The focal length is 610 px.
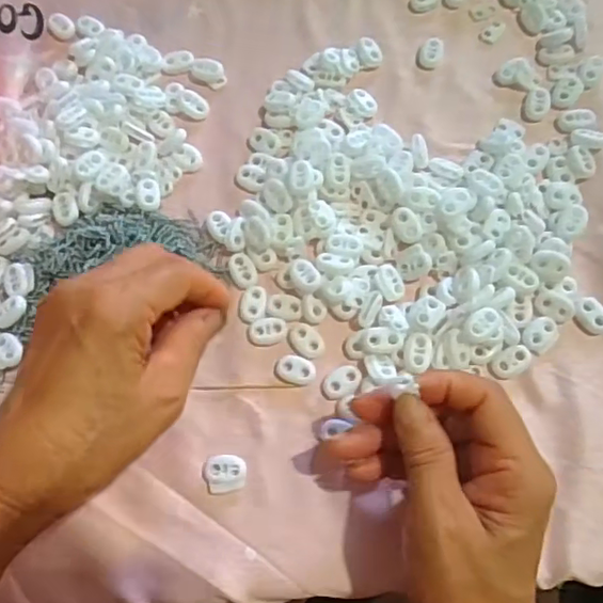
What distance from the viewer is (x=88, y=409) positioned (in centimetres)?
24.5

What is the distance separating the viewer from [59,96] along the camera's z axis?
394 mm

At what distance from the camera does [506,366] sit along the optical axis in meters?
0.340

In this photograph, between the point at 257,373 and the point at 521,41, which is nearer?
the point at 257,373

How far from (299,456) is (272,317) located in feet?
0.264

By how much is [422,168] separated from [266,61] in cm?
13.6

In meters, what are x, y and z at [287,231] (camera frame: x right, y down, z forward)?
(-0.008, -0.042, 0.365)

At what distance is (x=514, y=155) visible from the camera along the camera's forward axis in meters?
0.376

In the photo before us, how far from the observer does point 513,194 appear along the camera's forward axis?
1.200 ft

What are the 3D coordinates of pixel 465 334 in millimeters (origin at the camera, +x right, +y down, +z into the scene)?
(90, 18, 332)

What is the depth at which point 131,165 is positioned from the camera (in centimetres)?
39.0

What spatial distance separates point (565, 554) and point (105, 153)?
35.1 centimetres

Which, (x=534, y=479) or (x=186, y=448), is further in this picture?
(x=186, y=448)

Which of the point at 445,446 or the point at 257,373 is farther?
the point at 257,373

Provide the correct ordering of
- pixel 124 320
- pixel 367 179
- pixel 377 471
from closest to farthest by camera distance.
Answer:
pixel 124 320 → pixel 377 471 → pixel 367 179

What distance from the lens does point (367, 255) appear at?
0.364 m

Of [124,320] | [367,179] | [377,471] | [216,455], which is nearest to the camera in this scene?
[124,320]

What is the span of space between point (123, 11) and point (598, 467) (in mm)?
430

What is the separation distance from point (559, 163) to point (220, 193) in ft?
0.699

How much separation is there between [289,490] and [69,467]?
0.127m

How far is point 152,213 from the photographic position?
37.4 centimetres

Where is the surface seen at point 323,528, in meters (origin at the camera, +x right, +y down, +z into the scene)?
(0.012, 0.120, 0.321)

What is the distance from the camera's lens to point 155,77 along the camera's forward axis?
0.413m
